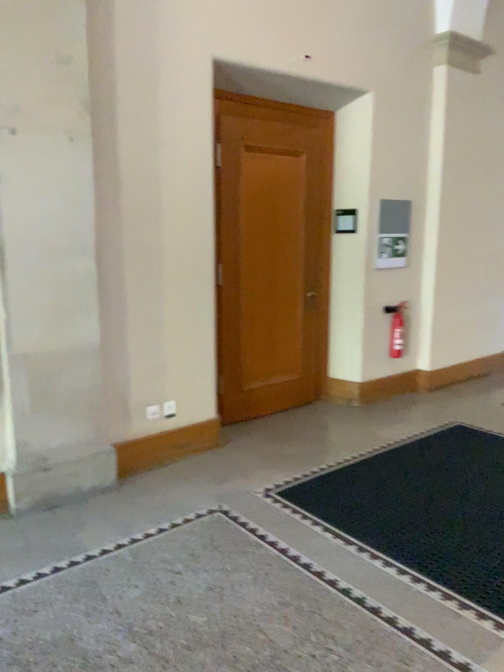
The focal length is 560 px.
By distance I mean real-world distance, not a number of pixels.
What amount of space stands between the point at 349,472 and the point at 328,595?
4.12 feet

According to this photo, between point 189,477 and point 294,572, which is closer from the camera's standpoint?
point 294,572

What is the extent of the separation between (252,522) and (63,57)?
2.64 m

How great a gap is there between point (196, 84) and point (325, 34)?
4.13ft

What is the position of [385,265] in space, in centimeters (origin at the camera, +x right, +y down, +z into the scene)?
(120, -56, 499)

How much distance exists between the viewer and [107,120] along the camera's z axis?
3234 millimetres

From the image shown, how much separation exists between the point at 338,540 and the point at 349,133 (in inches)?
132

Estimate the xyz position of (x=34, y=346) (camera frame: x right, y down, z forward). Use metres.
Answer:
(-1.18, 0.10, 3.04)

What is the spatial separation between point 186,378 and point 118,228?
110 centimetres

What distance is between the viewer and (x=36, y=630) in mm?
2199

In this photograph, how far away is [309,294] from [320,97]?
5.21 ft

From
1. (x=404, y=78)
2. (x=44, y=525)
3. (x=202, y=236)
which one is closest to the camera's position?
(x=44, y=525)

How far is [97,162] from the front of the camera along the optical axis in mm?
3225

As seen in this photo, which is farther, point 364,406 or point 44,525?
point 364,406

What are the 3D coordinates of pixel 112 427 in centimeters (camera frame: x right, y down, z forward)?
(-86, 62, 350)

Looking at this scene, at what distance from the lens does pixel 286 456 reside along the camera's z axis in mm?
3848

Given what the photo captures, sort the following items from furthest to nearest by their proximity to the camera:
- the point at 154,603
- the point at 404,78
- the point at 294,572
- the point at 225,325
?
the point at 404,78, the point at 225,325, the point at 294,572, the point at 154,603

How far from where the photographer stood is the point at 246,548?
9.00 ft

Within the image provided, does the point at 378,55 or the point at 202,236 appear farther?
the point at 378,55

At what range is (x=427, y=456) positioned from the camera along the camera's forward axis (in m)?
3.84

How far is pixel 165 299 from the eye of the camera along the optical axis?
3.65 m

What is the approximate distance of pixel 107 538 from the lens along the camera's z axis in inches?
111

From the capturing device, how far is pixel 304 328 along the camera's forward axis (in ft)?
16.0
